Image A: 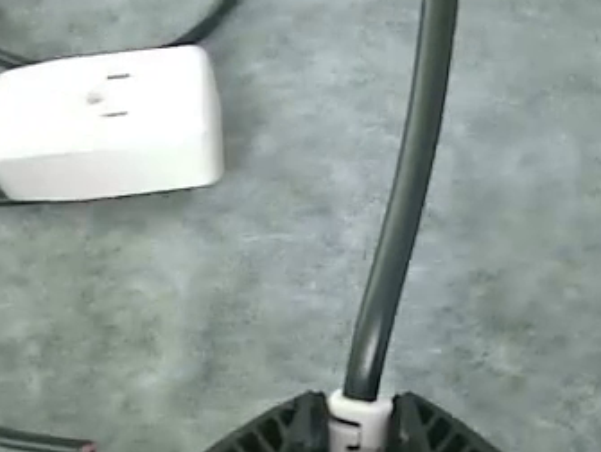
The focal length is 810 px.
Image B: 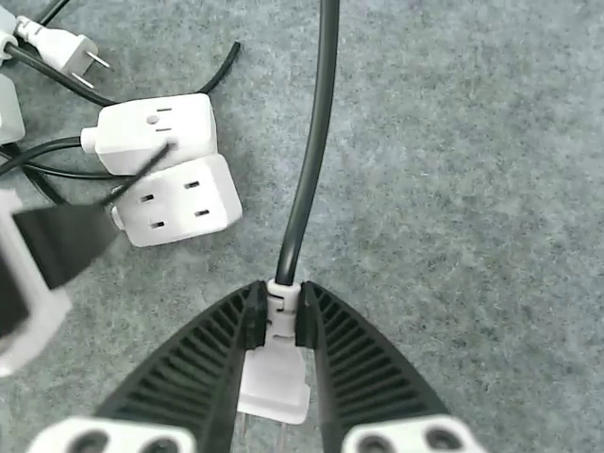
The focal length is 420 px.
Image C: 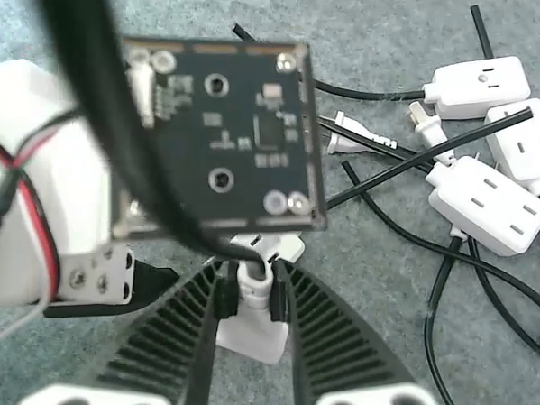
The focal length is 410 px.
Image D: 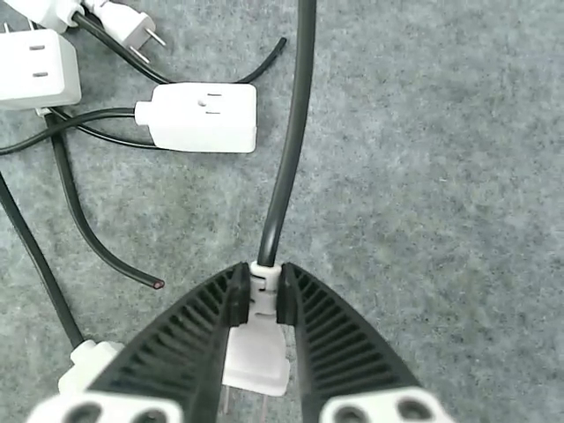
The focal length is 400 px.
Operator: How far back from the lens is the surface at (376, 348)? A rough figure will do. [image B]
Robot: 0.10m
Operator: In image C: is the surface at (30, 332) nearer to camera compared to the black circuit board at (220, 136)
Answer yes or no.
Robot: No
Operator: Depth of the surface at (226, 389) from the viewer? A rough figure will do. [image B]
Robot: 0.09m
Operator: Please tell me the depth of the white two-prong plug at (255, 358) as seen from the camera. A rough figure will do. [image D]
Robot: 0.12m
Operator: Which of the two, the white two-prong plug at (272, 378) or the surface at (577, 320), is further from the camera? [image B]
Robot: The surface at (577, 320)
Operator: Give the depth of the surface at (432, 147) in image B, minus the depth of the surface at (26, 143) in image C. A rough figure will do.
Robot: 0.11m
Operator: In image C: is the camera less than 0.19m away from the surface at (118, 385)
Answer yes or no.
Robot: Yes
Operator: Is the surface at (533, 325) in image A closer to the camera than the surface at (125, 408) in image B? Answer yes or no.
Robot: No
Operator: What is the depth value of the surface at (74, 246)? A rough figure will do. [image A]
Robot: 0.21m
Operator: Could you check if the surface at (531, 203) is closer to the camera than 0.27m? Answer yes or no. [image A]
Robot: Yes
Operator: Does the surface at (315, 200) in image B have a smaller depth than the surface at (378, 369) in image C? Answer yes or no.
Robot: No
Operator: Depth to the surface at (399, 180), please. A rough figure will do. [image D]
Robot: 0.21m
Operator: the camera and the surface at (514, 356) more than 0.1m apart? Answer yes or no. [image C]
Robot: Yes
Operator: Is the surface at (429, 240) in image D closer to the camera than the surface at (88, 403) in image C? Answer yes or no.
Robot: No
